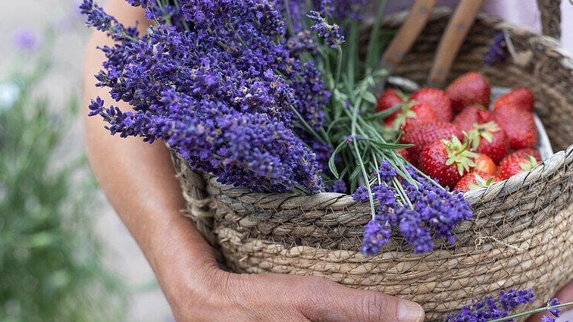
- the pile of strawberries at (464, 131) camera distance (centimeters): 66.0
- Distance (the pile of strawberries at (464, 131), the spot at (349, 213)) (centimeters): 15.4
- Euclidean the spot at (311, 89)–the spot at (326, 135) (centimeters): 3.6
- the spot at (326, 135) camera distance (centimeters): 61.8
